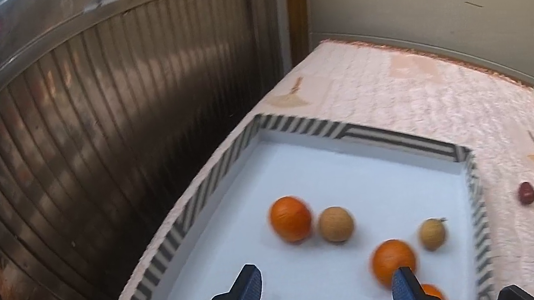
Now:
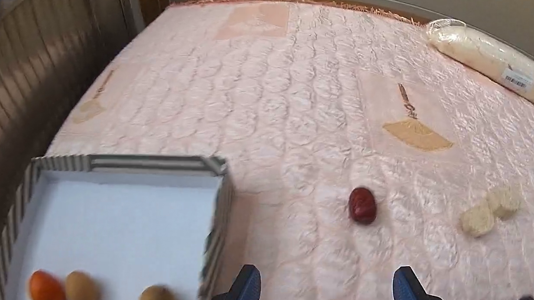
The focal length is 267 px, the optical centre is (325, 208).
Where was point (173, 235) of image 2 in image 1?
[425, 195]
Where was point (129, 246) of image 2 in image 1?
[386, 198]
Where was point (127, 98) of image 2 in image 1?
[334, 101]
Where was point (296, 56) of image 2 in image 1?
[460, 101]
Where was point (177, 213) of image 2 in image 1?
[424, 182]
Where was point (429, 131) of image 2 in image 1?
out of view
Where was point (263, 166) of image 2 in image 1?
hidden
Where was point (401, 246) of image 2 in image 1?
out of view
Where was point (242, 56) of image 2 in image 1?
[422, 93]
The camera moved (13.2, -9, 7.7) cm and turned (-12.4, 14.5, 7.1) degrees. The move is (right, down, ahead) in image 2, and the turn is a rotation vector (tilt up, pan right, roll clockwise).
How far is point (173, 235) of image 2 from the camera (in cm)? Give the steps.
Match in image 1: (425, 195)
Lens distortion: too large to triangulate
Depth ≈ 16.3 cm
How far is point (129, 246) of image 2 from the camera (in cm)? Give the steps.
Match in image 1: (386, 198)
Lens distortion: too large to triangulate
Depth ≈ 15.3 cm
